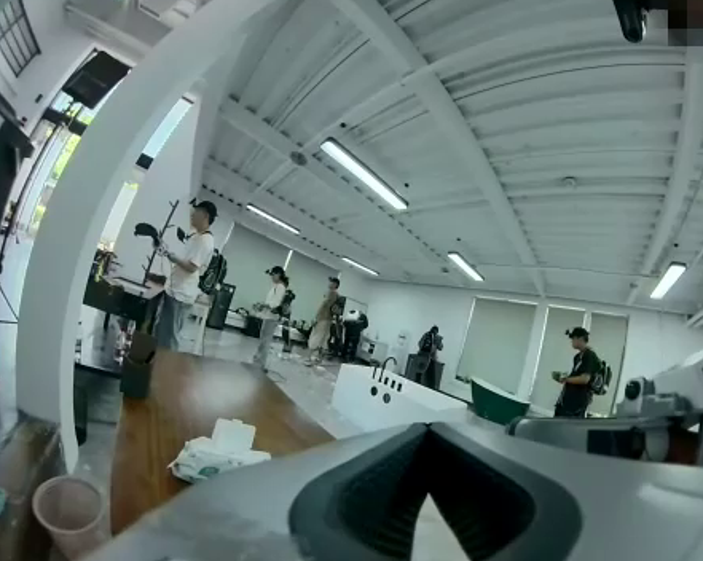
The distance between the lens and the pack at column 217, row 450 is 38 cm.
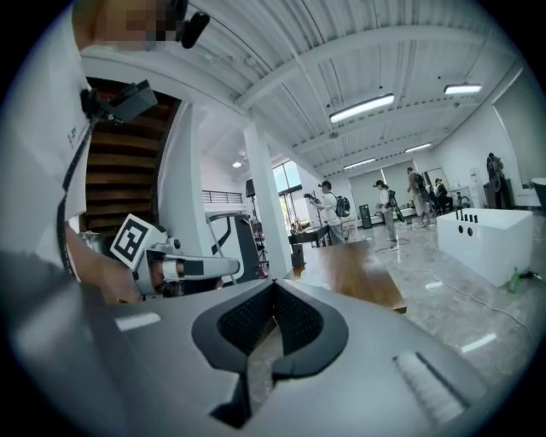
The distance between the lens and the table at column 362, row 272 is 56 cm.
